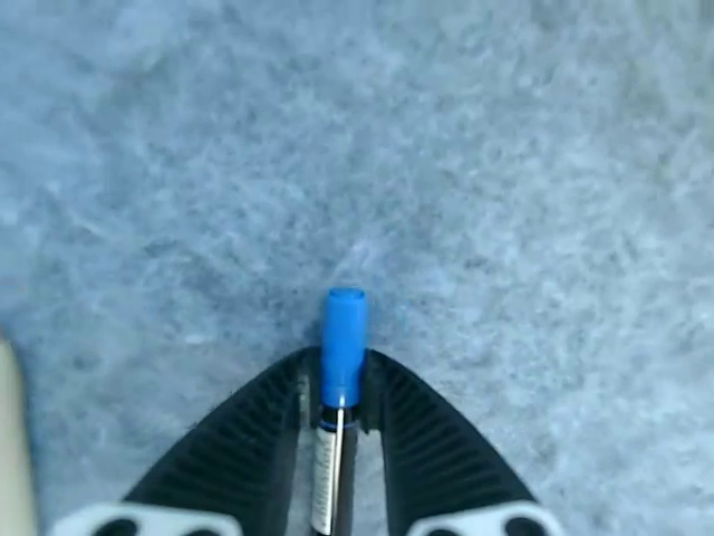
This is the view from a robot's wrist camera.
Seen from the camera, point (379, 431) lies at a depth of 10.7 centimetres.
In camera coordinates, point (365, 482) has a depth of 12.8 centimetres.
The z-distance from the camera to point (119, 26) is 10.0 centimetres.
Point (602, 79) appears at a camera distance of 10.3 centimetres.
The range from the camera to point (562, 92) is 10.4 centimetres.
